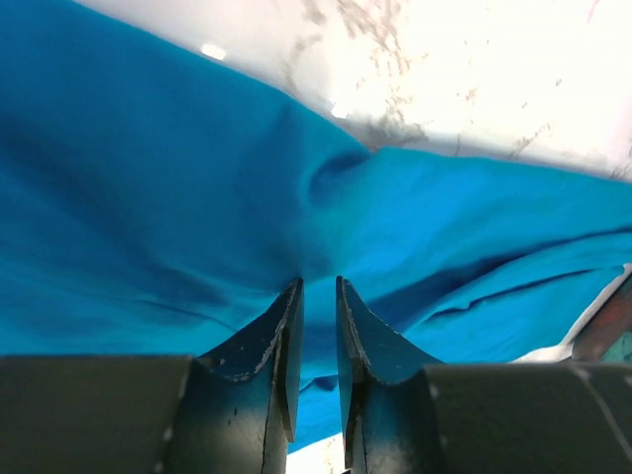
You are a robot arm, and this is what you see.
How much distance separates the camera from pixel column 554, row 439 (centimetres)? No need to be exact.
That's 3 centimetres.
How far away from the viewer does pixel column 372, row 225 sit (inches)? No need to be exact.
Its depth is about 6 inches.
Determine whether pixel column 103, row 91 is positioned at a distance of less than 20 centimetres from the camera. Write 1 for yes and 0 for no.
1
